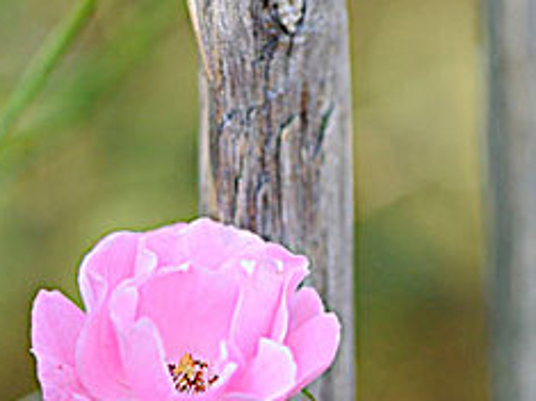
### camera to the rose petal at (55,345) distance pls
Use m.
About 0.413 m

